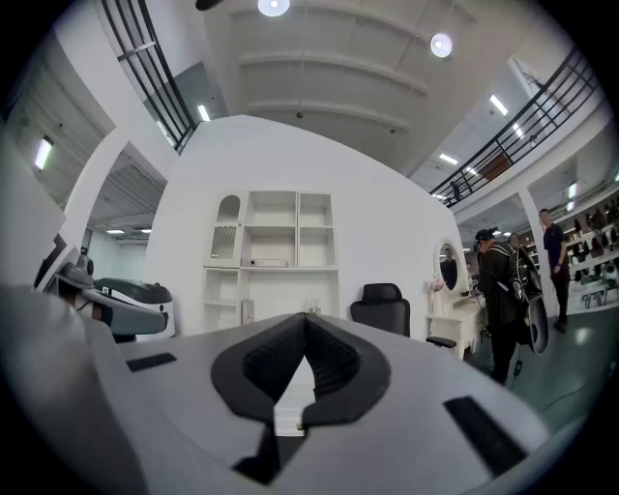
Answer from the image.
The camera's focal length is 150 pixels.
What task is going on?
No clear task is visible
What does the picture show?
A fisheye view over a black gripper shows a bright, high-ceilinged room with white shelving, a black office chair, a white dressing table and people standing on the right.
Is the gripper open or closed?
Its black fingers seem to meet at their far ends, so it looks closed there, with a gap nearer the camera.
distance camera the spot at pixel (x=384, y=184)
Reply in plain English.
The camera is 165 cm from the spot at pixel (x=384, y=184).
